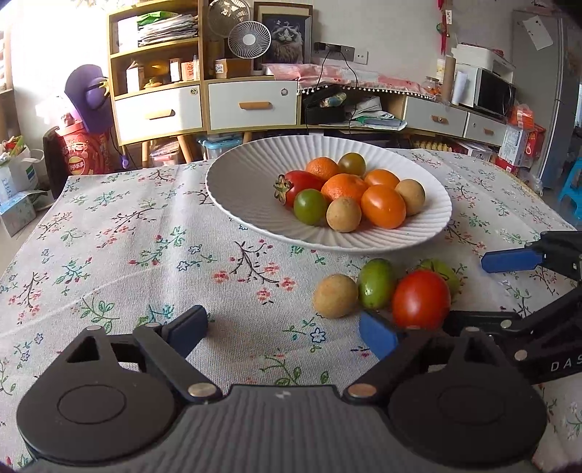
Looking at the point at [62, 316] and the white plate at pixel [247, 189], the one further back is the white plate at pixel [247, 189].
In the real scene, the white plate at pixel [247, 189] and the point at [383, 136] are separated by 122.8 cm, point to point.
Along the camera's viewing axis, the point at [411, 92] is 104.6 cm out.
The point at [112, 70] appears at a camera distance of 74.4 cm.
The z-distance from the camera to the point at [452, 323] is 13.4 cm.
The distance between the lens and the point at [157, 299] is 16.5 cm.
Relative to the camera, the point at [106, 330] sits at a depth of 14.1 cm.
